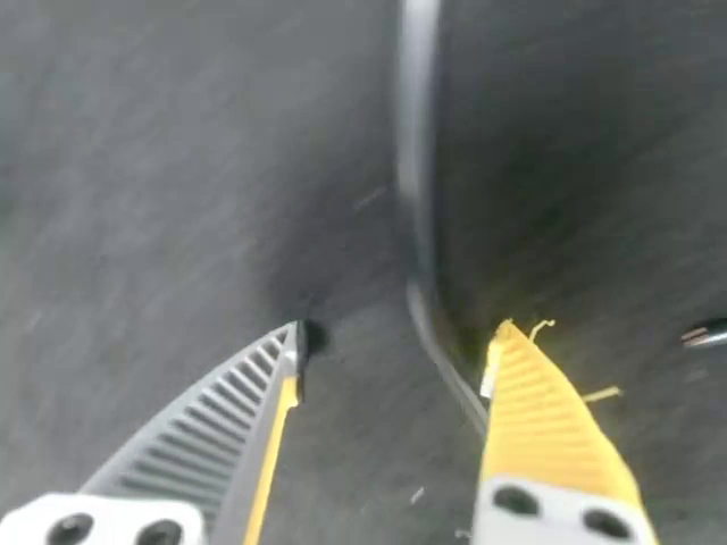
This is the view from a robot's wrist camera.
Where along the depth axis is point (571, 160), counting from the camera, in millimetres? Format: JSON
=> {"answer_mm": 102}
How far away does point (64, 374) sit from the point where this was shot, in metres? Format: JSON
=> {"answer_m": 0.140}
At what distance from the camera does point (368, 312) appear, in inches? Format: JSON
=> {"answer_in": 5.0}
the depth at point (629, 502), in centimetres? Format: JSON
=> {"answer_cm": 7.5}
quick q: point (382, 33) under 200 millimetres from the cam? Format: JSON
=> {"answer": true}
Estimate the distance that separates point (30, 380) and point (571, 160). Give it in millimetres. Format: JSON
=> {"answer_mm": 147}
